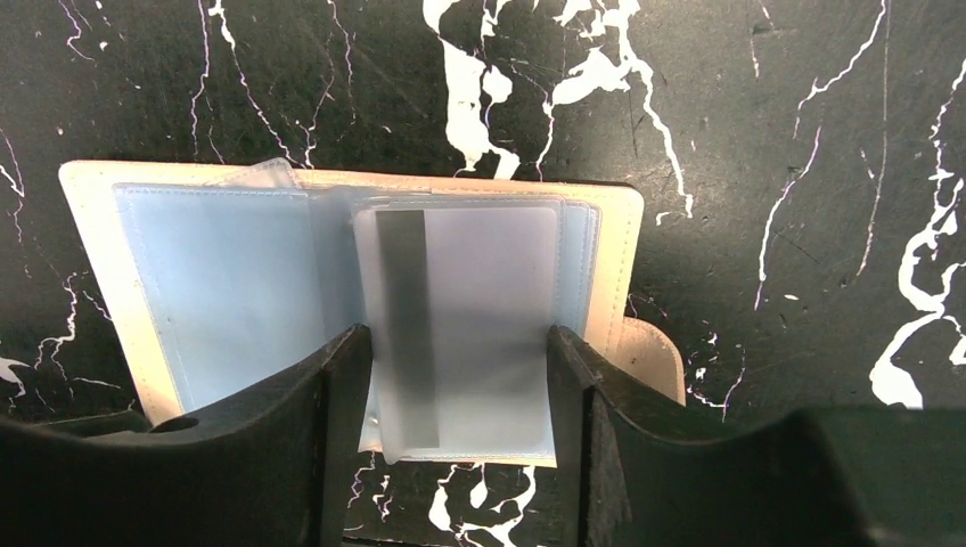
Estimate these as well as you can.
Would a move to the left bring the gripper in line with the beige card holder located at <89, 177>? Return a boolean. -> true
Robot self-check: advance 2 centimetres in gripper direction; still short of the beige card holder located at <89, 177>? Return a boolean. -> true
